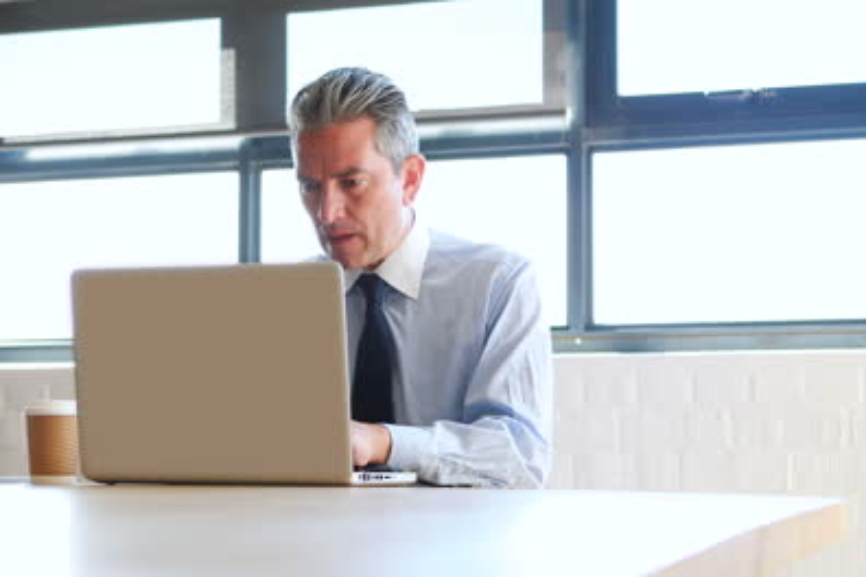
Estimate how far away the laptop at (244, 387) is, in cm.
141.2
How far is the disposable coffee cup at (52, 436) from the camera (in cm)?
181.6
